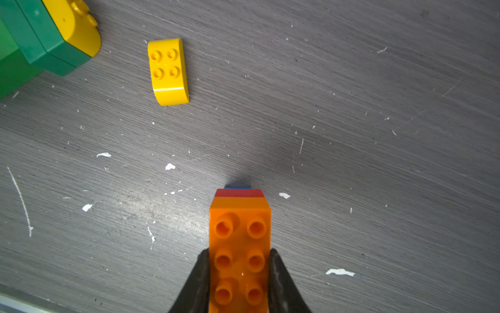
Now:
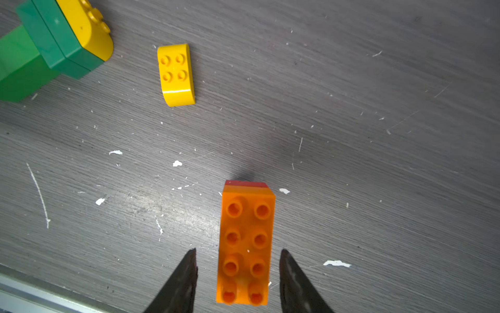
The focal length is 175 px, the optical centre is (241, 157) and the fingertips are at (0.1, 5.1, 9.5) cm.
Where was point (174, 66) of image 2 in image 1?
[166, 62]
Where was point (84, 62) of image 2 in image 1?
[68, 58]
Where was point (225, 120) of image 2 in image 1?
[221, 121]
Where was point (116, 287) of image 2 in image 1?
[104, 299]
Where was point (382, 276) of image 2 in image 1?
[388, 285]
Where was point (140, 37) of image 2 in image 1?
[130, 32]
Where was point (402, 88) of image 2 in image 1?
[409, 87]
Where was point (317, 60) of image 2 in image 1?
[319, 56]
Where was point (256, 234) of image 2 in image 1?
[250, 255]
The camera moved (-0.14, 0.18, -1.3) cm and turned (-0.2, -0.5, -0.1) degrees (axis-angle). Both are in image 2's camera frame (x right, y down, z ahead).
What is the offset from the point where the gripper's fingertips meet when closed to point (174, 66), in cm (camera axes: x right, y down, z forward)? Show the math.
Same point in image 1: (166, 62)
Lens distortion: small
Without the rotation = (166, 62) rotated by (0.2, 0.5, 0.1) degrees = (168, 61)
Disparity in x = 168 - 174 = -6 px, too small to triangulate
Estimated depth ~ 18.7 cm
Right of the camera ~ -7.1 cm
Down from the camera ~ -9.1 cm
Offset = (right, down, depth) - fingertips = (-7.1, -9.1, 18.7) - (0.1, 5.1, 9.5) = (-7.2, -14.2, 9.2) cm
Between the fingers? no
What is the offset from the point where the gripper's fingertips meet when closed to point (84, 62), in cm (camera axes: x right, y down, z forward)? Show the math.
Same point in image 1: (68, 58)
Lens distortion: small
Without the rotation = (68, 58) rotated by (0.2, 0.5, 0.1) degrees = (71, 58)
Disparity in x = 71 - 84 = -13 px
Pixels from centre = 71 - 241 = -170 px
Depth = (focal length * move right - pixels from centre * move ahead) / disparity = (175 * (-0.14) - (-170) * (-1.3)) / (-13) = (-24.5 - 221) / (-13) = -245.5 / (-13) = 18.9 cm
Right of the camera ~ -17.0 cm
Down from the camera ~ -9.6 cm
Offset = (right, down, depth) - fingertips = (-17.0, -9.6, 18.9) - (0.1, 5.1, 9.5) = (-17.1, -14.7, 9.4) cm
Between the fingers? no
